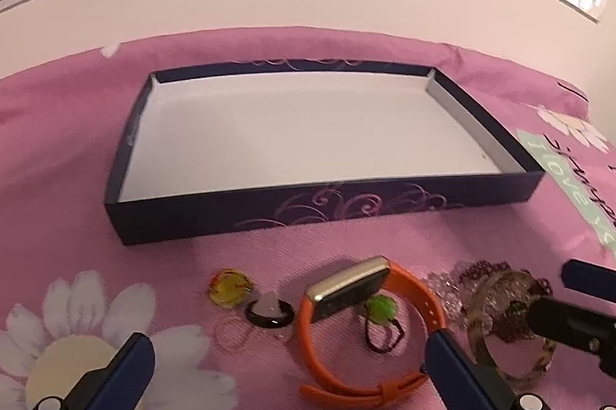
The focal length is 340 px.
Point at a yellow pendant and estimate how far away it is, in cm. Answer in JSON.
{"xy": [229, 288], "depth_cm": 15.2}
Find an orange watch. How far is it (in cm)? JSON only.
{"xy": [343, 294], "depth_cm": 14.2}
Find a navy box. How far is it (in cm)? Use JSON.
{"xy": [324, 209], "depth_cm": 18.4}
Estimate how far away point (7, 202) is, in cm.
19.2
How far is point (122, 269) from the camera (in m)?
0.164
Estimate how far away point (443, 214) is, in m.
0.203
